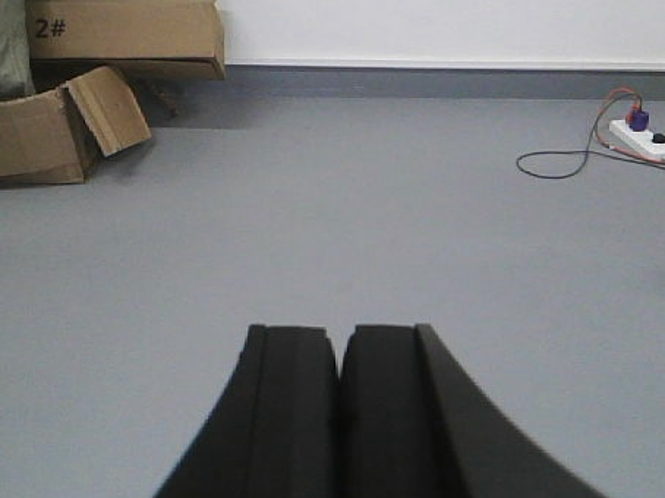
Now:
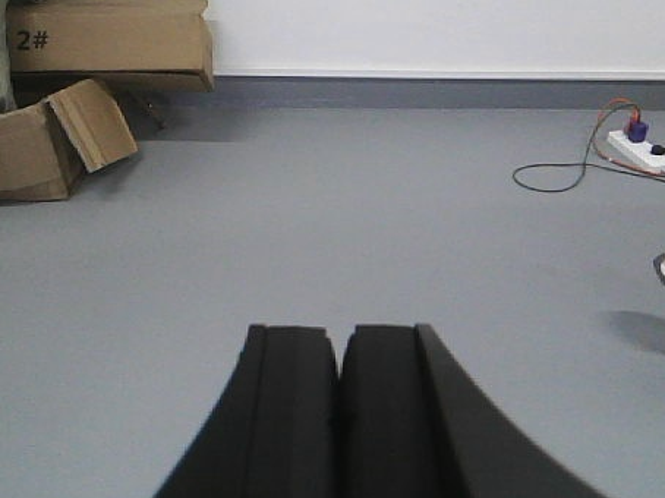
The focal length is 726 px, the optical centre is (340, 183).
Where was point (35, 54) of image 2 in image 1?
[53, 42]
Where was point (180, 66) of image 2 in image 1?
[193, 54]
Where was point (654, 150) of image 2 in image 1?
[655, 138]
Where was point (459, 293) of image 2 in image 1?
[462, 274]
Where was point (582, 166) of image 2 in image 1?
[584, 153]
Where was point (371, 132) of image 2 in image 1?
[378, 121]
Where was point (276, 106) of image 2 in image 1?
[285, 95]
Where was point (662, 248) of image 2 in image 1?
[662, 234]
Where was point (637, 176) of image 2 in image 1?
[638, 164]
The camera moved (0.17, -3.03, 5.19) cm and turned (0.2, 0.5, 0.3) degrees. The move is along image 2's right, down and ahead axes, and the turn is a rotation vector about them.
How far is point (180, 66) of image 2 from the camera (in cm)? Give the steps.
In image 1: (193, 54)
Lens distortion: small
With the camera's turn undone = (193, 54) rotated by (-0.2, -0.5, -0.3) degrees = (186, 57)
Parallax in y = 57 - 66 = -9 px, too small to triangulate
Depth by eye: about 190.7 cm
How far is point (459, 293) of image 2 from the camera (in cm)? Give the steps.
In image 1: (462, 274)
Lens distortion: small
With the camera's turn undone = (462, 274) rotated by (-0.2, -0.5, -0.3) degrees = (456, 276)
Parallax in y = 276 - 293 = -17 px
Pixels from centre = 276 - 183 = 93 px
Depth = (focal length * move down - pixels from centre * move ahead) / parallax = (726 * (-3.03) - 93 * 5.19) / (-17) = (-2199.78 - 482.67) / (-17) = -2682.45 / (-17) = 157.8 cm
